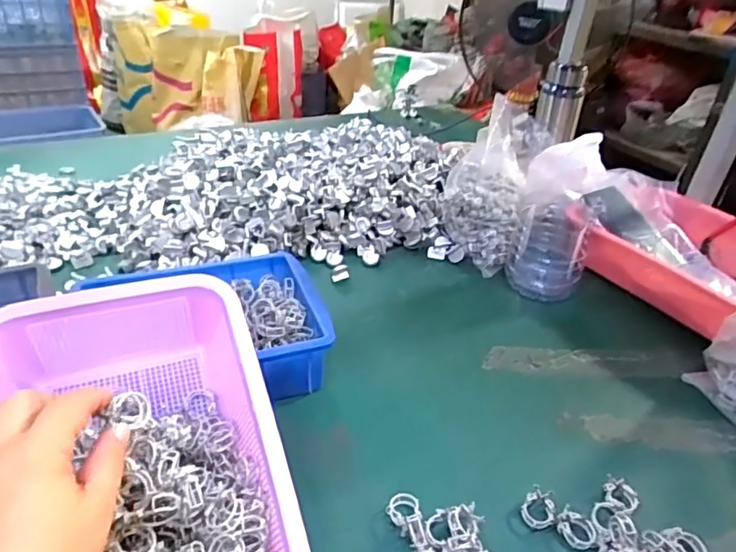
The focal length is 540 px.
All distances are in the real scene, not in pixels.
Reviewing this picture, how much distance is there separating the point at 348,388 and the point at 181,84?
203.8cm

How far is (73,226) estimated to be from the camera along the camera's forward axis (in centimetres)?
78.3

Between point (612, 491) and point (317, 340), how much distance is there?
0.969 feet

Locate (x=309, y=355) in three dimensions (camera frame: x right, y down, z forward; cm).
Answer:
(-5.7, 7.7, 52.1)

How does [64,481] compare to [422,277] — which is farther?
[422,277]

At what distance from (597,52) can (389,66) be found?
921 millimetres

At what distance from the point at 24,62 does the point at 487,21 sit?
1976mm

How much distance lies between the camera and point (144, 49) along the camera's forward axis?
2.256m

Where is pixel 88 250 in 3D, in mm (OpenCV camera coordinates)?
(-379, -35, 727)

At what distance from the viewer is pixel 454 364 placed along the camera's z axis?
0.606m

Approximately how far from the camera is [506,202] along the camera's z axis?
0.766 meters

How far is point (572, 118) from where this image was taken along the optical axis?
0.871m

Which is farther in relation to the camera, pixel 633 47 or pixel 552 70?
pixel 633 47

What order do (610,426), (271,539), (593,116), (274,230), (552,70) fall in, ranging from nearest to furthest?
(271,539)
(610,426)
(274,230)
(552,70)
(593,116)

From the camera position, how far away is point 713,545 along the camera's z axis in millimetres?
432

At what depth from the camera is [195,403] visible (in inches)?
17.70

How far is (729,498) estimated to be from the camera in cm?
47.6

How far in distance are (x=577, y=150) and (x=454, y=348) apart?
15.63 inches

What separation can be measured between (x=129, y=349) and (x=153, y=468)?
5.41 inches

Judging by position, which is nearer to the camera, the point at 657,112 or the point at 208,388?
the point at 208,388

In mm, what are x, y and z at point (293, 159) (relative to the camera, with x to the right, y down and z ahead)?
(-123, -192, 885)

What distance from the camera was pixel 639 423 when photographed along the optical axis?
0.540 meters

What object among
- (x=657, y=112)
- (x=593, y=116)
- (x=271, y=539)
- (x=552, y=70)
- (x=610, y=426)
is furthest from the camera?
(x=593, y=116)
